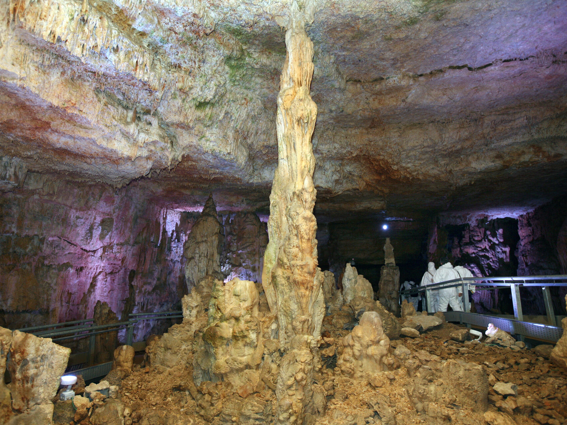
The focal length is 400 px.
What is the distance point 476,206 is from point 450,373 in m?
12.5

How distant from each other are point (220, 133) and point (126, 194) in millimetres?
5051

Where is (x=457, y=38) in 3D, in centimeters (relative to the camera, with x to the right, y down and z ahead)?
(329, -331, 762)

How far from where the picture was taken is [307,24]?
6.91 meters

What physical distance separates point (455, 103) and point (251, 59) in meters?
4.97

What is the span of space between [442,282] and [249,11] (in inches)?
264

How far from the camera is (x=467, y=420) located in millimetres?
4658

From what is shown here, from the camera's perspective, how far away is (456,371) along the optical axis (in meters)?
5.01

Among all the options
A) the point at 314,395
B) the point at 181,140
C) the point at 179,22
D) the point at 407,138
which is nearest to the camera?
the point at 314,395

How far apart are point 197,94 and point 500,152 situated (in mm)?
8095

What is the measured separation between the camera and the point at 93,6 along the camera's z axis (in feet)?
20.2

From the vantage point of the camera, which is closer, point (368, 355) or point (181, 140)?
point (368, 355)

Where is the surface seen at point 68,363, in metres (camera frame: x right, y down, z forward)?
(-5.22, 3.68, 9.56)

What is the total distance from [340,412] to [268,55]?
650 centimetres

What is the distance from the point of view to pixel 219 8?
21.6 ft

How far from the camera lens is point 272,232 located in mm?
6701

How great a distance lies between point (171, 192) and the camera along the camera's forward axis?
42.9 ft

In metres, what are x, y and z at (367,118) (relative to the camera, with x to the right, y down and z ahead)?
(2.15, -2.39, 10.20)

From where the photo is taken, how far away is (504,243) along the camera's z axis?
1723 centimetres

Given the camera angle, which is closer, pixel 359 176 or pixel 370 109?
pixel 370 109

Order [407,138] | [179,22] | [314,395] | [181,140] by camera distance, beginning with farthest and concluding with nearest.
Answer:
[407,138] > [181,140] > [179,22] > [314,395]

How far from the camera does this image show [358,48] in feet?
25.7

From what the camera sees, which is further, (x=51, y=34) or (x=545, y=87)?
(x=545, y=87)
